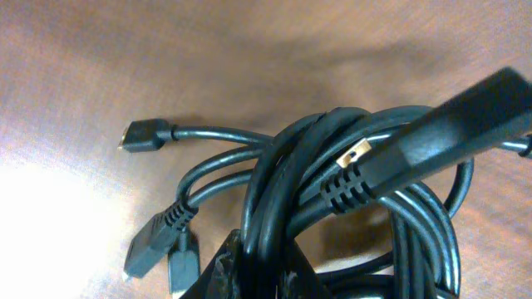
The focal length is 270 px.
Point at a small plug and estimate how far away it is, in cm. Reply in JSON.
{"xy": [146, 135], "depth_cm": 13.6}
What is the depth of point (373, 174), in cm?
6.8
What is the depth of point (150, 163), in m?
0.145
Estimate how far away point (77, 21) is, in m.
0.153
